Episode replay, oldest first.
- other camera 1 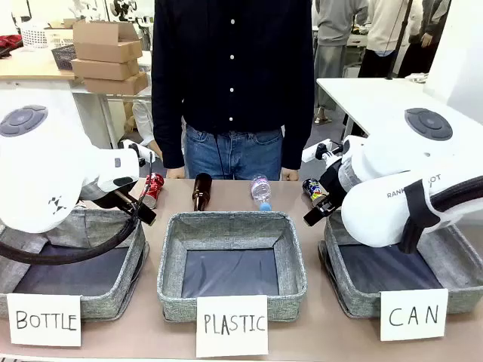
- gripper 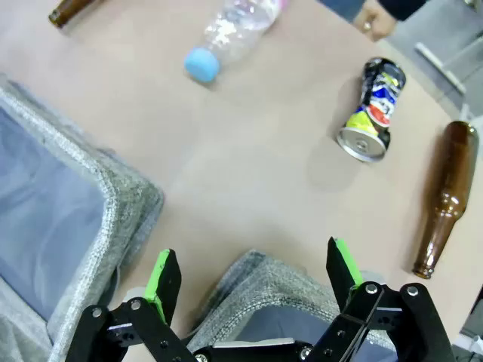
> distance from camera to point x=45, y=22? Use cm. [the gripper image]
22.7 cm
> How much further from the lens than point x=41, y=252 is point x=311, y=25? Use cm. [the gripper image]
7.6 cm
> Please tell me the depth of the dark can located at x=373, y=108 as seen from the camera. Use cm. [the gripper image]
24.0 cm
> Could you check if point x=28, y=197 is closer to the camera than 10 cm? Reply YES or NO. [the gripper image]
NO
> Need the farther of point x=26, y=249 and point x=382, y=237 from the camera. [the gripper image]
point x=382, y=237
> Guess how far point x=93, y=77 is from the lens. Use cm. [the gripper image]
23.0 cm
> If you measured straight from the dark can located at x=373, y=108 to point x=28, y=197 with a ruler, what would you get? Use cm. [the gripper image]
35.1 cm
